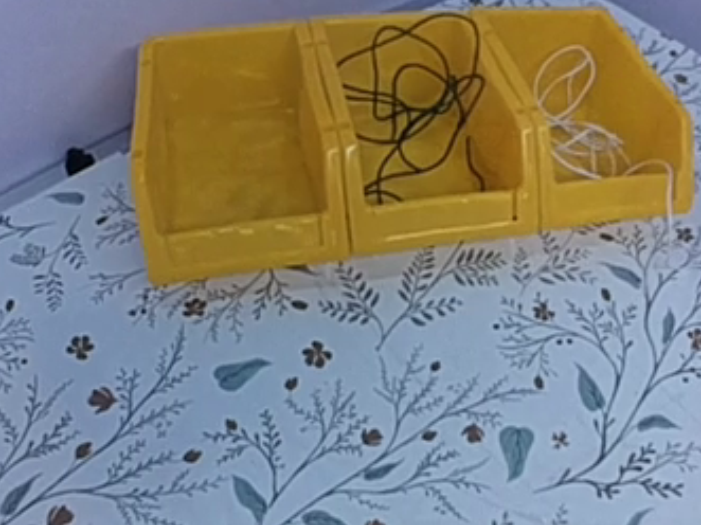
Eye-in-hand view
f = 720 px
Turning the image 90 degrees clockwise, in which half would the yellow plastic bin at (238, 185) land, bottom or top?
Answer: Top.
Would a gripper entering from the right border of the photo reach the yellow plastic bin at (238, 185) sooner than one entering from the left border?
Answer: No.
